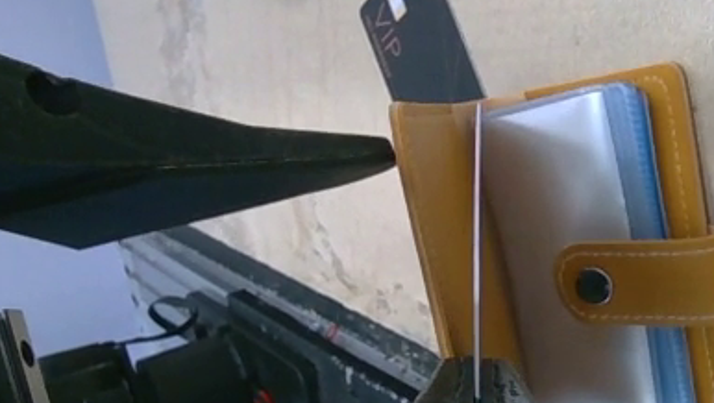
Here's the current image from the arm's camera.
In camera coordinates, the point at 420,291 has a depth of 0.327 m.
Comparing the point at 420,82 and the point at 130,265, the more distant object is the point at 130,265.
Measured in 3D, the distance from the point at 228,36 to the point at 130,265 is 0.395 m.
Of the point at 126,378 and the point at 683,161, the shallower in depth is the point at 683,161.
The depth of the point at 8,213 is 0.140 m.
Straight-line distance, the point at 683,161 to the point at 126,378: 0.371 m.
